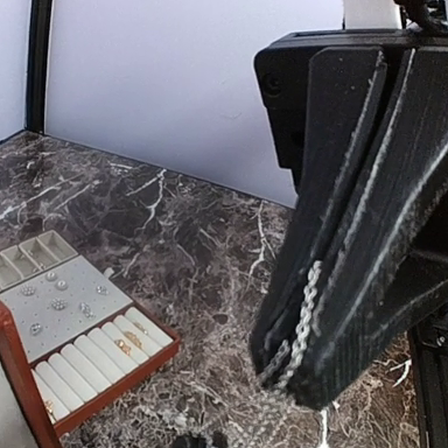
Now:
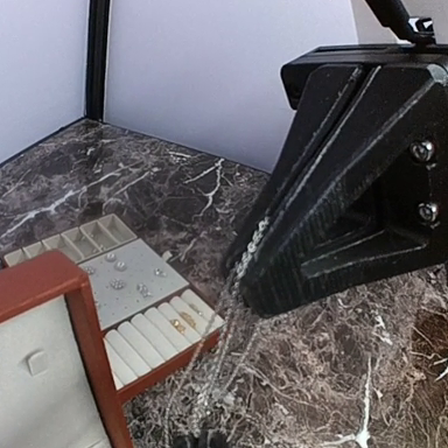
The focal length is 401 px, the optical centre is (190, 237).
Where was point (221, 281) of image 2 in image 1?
[167, 298]
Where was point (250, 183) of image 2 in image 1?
[193, 194]
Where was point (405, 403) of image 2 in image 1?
[363, 412]
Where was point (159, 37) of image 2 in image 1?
[100, 46]
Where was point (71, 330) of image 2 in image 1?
[1, 368]
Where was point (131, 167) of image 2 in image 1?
[71, 180]
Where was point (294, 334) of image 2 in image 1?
[244, 348]
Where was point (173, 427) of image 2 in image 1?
out of view
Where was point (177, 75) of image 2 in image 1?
[119, 84]
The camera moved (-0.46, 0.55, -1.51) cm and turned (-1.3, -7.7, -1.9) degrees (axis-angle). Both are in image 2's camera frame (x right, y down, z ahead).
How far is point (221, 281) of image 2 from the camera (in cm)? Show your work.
Same point in image 1: (167, 298)
Lens distortion: small
Without the rotation = (167, 298) rotated by (1.3, 7.7, 1.9) degrees = (219, 289)
Shift in y = 289 - 281 = 8 px, too small to triangulate
Depth ≈ 45.5 cm
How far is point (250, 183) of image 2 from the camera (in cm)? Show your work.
Same point in image 1: (193, 194)
Lens distortion: small
Without the rotation = (193, 194) rotated by (1.3, 7.7, 1.9) degrees = (249, 185)
Shift in y = 185 - 183 = 2 px, too small to triangulate
Depth ≈ 63.9 cm
